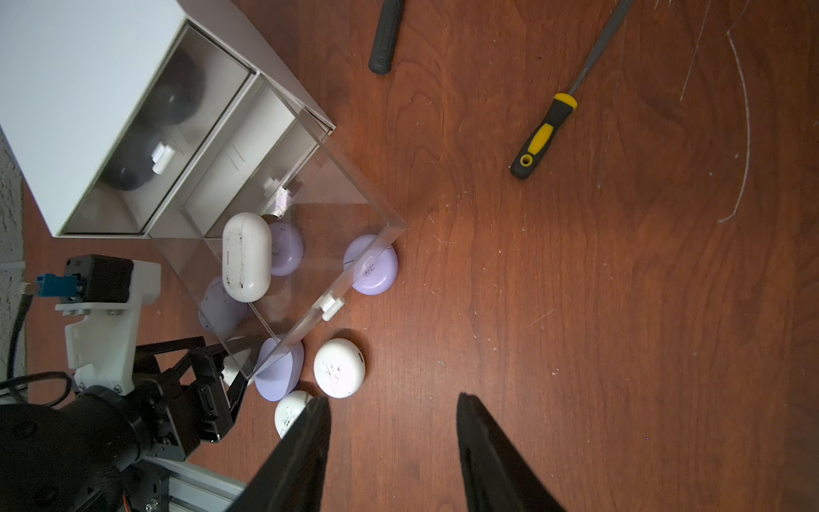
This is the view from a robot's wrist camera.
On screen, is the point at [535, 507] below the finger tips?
Yes.

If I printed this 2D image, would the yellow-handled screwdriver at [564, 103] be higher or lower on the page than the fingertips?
In the 2D image, the yellow-handled screwdriver at [564, 103] appears higher than the fingertips.

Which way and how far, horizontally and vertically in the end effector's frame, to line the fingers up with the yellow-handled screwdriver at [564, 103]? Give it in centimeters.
The gripper should go 11.8 cm to the right and 8.4 cm up.

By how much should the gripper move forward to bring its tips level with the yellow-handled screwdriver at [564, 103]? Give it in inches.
Still 6.5 in.

